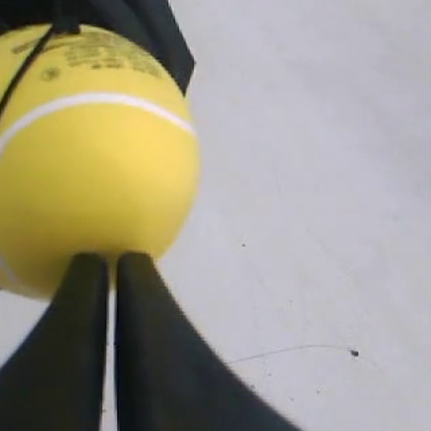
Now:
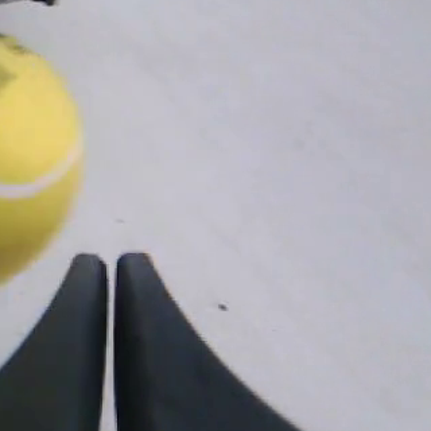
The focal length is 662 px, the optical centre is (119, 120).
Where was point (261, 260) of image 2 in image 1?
[395, 307]
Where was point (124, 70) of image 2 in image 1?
[250, 90]
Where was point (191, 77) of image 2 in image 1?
[321, 105]
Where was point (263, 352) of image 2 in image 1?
[395, 404]
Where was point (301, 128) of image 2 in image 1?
out of view
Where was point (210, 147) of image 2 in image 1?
[340, 180]
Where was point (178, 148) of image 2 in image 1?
[305, 177]
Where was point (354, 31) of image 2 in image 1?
out of view
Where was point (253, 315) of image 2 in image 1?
[385, 364]
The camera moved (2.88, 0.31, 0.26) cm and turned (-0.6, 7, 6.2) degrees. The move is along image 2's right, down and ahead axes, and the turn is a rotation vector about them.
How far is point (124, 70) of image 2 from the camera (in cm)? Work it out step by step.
Match in image 1: (250, 90)
Lens distortion: small
Without the rotation = (250, 90) rotated by (0.6, -7, -6.2) degrees = (163, 74)
Shift in x = 163 - 124 = 39 px
Pixels from centre = 163 - 119 = 44 px
Depth = (focal length * move right - pixels from centre * move ahead) / shift = (662 * 2.88 - 44 * 0.26) / 39 = (1906.56 - 11.44) / 39 = 1895.12 / 39 = 48.6 cm
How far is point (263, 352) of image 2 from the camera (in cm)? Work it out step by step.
Match in image 1: (395, 404)
Lens distortion: small
Without the rotation = (395, 404) rotated by (0.6, -7, -6.2) degrees = (330, 358)
Shift in x = 330 - 263 = 67 px
Pixels from centre = 330 - 119 = 211 px
Depth = (focal length * move right - pixels from centre * move ahead) / shift = (662 * 2.88 - 211 * 0.26) / 67 = (1906.56 - 54.86) / 67 = 1851.7 / 67 = 27.6 cm
